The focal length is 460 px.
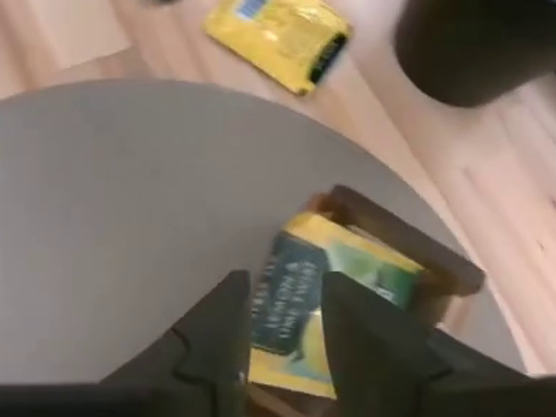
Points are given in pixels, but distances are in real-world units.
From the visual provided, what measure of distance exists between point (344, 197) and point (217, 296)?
0.342 ft

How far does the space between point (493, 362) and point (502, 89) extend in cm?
24.1

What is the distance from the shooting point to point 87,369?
0.646 ft

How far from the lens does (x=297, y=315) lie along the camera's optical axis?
171 mm

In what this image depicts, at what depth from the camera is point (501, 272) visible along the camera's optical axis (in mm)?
262

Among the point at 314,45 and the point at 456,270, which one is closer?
the point at 456,270

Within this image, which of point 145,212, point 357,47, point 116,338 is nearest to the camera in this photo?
point 116,338

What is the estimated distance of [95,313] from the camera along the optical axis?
0.672ft

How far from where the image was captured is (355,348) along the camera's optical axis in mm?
85

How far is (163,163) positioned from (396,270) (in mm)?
126

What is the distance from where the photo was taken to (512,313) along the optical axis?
0.255 m

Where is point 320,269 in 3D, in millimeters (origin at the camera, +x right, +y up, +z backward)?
(16, -23, -177)

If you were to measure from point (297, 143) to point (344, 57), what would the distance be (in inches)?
2.73

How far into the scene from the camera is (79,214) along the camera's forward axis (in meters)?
0.217

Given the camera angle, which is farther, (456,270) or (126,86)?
(126,86)

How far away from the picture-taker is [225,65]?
0.862 ft

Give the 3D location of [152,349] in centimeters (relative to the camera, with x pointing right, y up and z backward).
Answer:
(-1.8, -2.1, -6.5)

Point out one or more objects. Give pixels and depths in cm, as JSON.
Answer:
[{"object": "yellow packet", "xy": [276, 21], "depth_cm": 27.3}]
